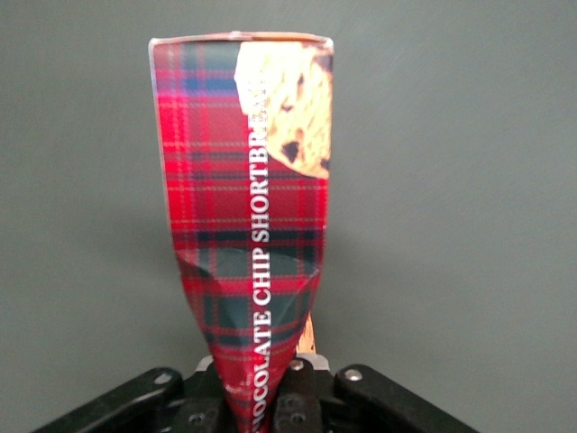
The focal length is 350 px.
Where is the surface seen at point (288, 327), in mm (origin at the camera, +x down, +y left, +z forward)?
(26, 1, 87)

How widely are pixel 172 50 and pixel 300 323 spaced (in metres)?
0.070

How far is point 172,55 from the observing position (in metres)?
0.074

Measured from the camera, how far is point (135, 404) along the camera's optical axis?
97mm

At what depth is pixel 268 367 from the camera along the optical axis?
8.8 cm

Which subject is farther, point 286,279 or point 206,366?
point 206,366

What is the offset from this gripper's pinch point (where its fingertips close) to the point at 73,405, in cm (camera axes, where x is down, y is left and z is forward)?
(7.7, 14.0, 8.0)

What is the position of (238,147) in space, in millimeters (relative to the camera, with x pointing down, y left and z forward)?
(-17, 12, 79)

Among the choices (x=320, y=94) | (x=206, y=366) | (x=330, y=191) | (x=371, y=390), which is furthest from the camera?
(x=330, y=191)

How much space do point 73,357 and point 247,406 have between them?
206 millimetres

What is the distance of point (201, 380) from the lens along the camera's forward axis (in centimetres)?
11.0

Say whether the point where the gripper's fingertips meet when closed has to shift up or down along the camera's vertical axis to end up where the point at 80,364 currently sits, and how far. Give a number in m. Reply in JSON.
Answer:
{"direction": "down", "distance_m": 0.046}

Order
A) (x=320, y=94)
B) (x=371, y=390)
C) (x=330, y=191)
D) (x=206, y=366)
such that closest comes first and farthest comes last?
(x=320, y=94)
(x=371, y=390)
(x=206, y=366)
(x=330, y=191)

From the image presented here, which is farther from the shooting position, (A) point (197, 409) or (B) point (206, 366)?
(B) point (206, 366)

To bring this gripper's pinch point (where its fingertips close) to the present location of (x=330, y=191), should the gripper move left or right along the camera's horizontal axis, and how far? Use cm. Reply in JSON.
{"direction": "right", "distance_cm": 3.5}

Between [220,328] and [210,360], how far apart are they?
0.161 ft

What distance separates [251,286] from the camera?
3.26 inches

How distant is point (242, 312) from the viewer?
83 mm

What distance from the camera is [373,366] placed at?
0.225 meters

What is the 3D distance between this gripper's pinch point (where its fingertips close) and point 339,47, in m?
0.153

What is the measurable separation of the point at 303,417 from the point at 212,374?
0.039 meters

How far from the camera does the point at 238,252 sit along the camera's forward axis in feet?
0.273

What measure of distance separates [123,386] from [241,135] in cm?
8.4

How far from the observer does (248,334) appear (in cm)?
8.5

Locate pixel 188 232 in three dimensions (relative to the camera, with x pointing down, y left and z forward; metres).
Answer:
(0.003, 0.024, 0.082)

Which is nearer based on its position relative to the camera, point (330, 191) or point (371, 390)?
point (371, 390)

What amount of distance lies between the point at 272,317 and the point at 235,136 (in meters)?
0.043
